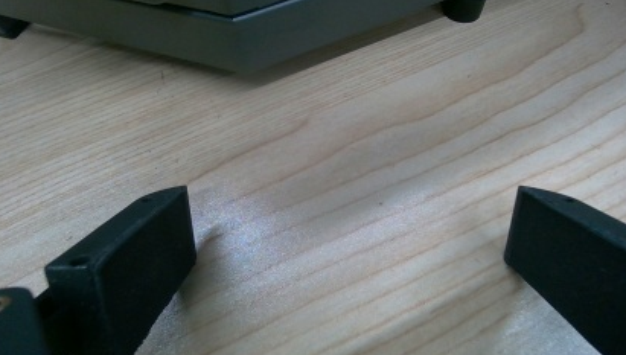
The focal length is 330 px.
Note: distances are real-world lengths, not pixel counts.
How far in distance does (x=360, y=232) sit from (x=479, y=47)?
131 mm

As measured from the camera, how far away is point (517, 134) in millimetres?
156

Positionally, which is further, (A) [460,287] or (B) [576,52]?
(B) [576,52]

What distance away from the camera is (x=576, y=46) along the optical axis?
18.4 cm

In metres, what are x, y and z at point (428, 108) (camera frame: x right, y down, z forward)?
(0.058, -0.034, 0.164)

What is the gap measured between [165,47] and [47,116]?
0.227 ft

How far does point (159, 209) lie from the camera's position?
8.2 cm

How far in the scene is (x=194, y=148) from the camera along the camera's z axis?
0.155 meters

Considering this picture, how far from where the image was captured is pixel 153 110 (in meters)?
0.166

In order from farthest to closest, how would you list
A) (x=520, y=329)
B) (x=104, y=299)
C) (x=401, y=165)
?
(x=401, y=165), (x=520, y=329), (x=104, y=299)

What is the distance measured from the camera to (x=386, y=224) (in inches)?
5.33

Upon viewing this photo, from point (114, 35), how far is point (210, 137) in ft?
0.242

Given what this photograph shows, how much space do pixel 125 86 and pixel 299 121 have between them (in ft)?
0.313

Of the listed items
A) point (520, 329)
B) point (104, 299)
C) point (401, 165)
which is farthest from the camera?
point (401, 165)

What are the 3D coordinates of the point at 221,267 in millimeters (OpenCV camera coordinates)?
(-35, 35, 128)

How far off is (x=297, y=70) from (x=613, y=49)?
0.580 feet

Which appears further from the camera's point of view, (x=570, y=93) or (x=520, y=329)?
(x=570, y=93)

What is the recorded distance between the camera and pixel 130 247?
2.79 inches

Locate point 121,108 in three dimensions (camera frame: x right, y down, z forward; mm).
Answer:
(-97, -35, 167)

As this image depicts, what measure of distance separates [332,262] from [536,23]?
18.9 cm

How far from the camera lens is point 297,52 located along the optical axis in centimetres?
16.0

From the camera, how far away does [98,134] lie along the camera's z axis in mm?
160
